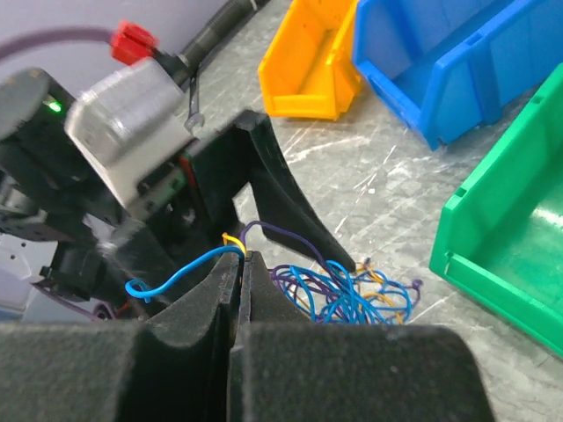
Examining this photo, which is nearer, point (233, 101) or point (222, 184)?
point (222, 184)

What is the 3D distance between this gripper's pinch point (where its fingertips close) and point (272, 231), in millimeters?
89

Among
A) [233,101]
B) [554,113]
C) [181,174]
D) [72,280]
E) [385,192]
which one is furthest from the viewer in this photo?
[233,101]

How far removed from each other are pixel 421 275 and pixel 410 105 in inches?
6.56

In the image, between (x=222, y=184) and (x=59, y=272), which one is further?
(x=59, y=272)

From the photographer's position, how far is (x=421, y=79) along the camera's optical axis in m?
0.458

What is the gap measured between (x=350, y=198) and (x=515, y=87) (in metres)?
0.189

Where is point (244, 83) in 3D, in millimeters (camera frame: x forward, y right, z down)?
(665, -65, -225)

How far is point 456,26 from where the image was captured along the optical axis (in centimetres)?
45.7

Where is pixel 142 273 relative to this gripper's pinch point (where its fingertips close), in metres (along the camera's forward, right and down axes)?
(0.046, -0.058, 0.015)

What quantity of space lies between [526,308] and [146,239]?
0.259m

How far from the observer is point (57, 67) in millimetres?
658

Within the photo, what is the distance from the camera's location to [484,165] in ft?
0.966

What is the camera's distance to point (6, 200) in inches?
10.49

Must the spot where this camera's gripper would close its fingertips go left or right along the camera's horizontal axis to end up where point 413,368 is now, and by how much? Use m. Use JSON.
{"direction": "right", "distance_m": 0.026}

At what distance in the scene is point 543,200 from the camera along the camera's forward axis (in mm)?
334

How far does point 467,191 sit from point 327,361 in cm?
29.5

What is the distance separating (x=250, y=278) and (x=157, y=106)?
0.100 m

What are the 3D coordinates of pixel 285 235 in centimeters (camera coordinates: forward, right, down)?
(23.5, 0.2, 1.5)

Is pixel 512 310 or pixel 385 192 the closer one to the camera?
pixel 512 310

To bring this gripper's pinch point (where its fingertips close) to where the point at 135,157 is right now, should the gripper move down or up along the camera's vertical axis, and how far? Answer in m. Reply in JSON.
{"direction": "up", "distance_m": 0.043}

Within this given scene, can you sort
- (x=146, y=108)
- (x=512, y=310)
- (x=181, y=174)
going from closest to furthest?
(x=146, y=108) < (x=181, y=174) < (x=512, y=310)

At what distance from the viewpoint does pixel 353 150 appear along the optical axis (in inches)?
18.55

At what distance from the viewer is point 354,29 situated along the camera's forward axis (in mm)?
425

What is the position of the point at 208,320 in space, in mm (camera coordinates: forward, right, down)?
(77, -15, 22)

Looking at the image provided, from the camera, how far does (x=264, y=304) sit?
0.089 m

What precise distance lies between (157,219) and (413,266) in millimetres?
268
